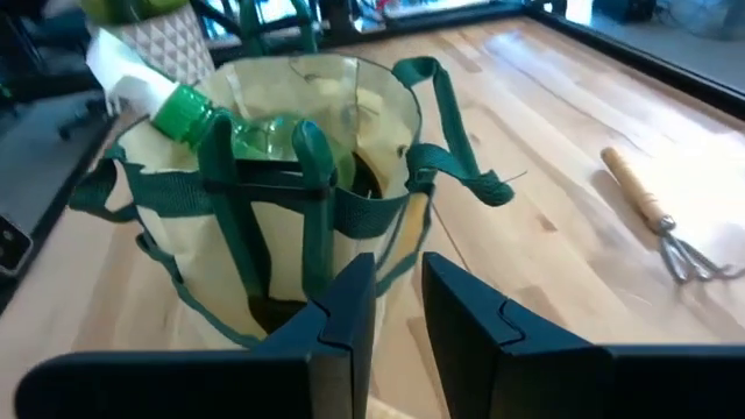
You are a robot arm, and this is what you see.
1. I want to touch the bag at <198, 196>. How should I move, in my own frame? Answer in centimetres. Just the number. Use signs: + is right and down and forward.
(-8.2, -0.6, 5.3)
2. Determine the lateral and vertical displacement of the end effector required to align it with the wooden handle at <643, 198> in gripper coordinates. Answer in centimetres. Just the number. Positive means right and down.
(21.6, 4.6)
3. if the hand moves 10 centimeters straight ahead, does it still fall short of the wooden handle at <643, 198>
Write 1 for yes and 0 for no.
1
